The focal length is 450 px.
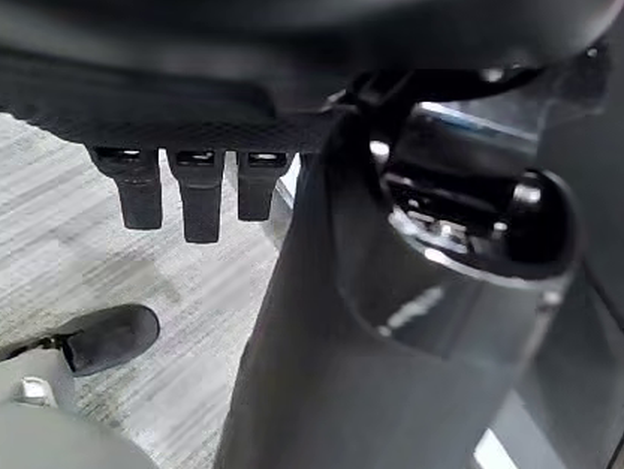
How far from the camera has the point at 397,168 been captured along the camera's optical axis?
0.070 m

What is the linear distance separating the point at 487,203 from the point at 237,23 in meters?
0.045

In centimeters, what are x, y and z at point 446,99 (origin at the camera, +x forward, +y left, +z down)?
(6.7, -1.9, -2.0)

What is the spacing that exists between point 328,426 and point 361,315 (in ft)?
0.082

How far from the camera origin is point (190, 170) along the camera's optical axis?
4.61 inches

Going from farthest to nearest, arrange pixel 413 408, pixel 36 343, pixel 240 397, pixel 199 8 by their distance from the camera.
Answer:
pixel 36 343
pixel 240 397
pixel 413 408
pixel 199 8

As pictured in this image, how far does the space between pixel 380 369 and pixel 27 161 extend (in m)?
0.652

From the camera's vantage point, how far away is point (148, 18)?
5.2 centimetres

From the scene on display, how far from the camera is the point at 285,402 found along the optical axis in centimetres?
8.8

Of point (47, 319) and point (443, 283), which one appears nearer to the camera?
point (443, 283)

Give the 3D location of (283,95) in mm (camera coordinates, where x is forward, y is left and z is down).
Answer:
(65, 4, -20)

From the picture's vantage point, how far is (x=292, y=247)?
0.084m

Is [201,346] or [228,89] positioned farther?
[201,346]

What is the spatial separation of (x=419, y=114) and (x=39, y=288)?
61.7cm

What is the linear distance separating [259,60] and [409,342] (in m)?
0.046

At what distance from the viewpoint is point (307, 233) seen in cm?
7.9

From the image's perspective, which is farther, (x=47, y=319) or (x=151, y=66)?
(x=47, y=319)

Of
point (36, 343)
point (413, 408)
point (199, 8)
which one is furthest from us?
point (36, 343)

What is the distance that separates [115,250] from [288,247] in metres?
0.582

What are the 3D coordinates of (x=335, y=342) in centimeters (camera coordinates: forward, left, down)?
(7.6, -0.4, 1.8)

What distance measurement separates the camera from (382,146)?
0.226 feet

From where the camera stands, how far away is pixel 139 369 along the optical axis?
1.942ft

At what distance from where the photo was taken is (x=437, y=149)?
0.068 metres
